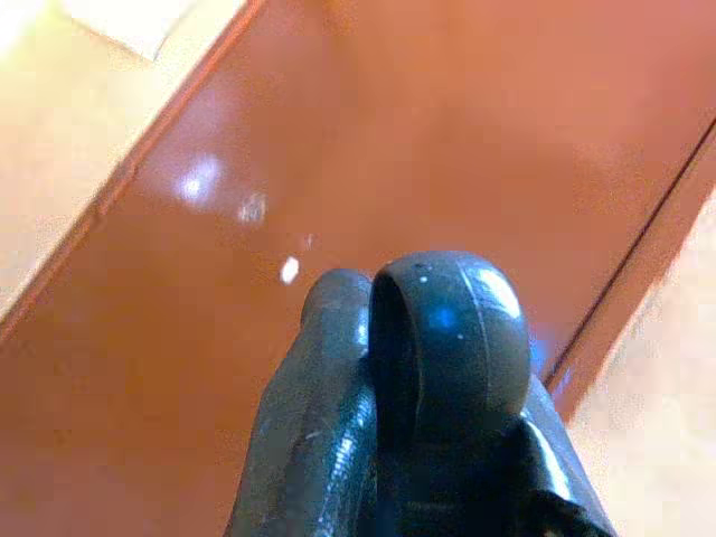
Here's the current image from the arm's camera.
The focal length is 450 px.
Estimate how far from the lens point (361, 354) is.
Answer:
64 millimetres.
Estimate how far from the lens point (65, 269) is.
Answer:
853 millimetres.
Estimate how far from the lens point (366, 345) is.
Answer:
66 millimetres.
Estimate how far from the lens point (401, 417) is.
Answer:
59 millimetres.
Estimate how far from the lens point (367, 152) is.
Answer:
826 millimetres.
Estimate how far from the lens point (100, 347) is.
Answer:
830 millimetres.
